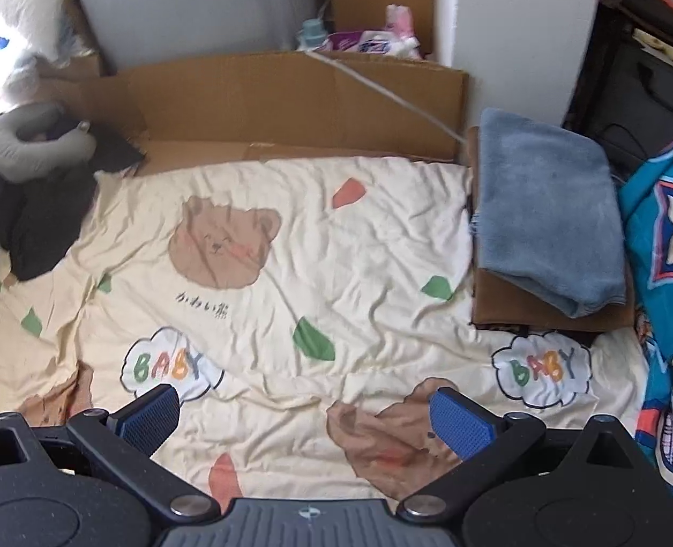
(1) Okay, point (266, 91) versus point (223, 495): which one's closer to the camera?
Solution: Should be point (223, 495).
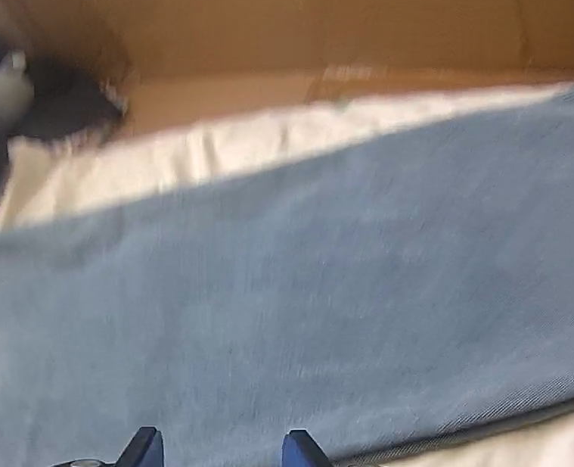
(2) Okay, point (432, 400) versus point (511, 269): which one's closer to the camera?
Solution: Should be point (432, 400).
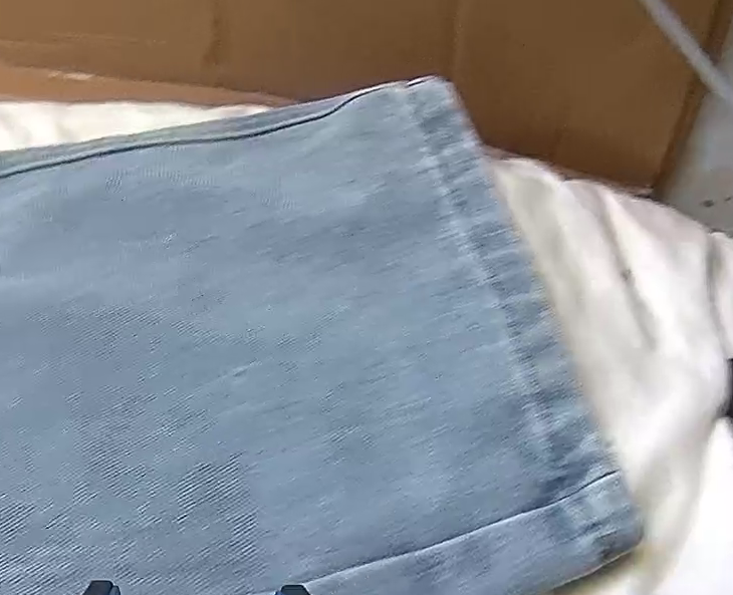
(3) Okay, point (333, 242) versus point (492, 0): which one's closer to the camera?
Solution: Should be point (333, 242).
